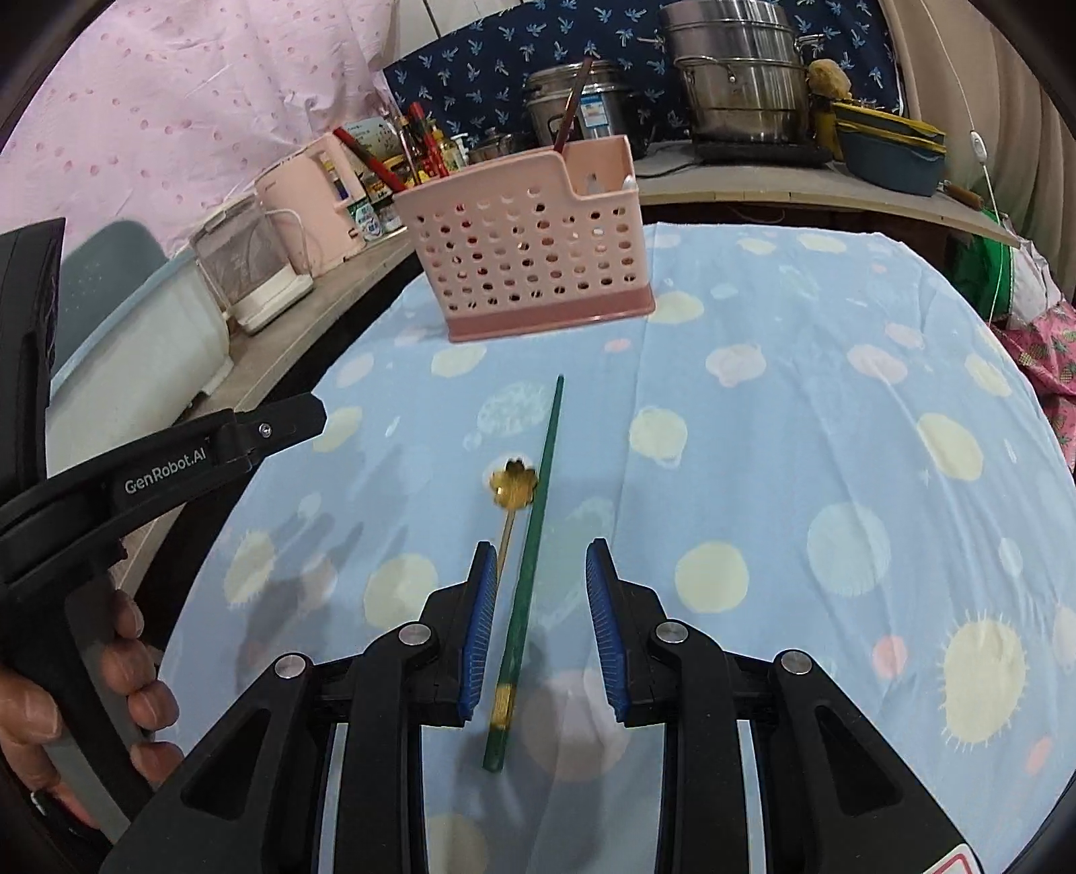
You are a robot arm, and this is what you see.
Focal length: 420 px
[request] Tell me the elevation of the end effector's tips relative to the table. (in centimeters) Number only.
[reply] 5.9
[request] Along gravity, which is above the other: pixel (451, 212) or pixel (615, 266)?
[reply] pixel (451, 212)
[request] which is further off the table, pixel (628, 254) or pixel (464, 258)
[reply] pixel (464, 258)
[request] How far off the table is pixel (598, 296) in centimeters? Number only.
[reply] 1.9
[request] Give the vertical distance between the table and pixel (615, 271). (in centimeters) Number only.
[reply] 3.7
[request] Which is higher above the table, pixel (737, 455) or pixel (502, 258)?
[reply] pixel (502, 258)
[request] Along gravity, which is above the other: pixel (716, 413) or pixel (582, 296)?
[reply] pixel (582, 296)
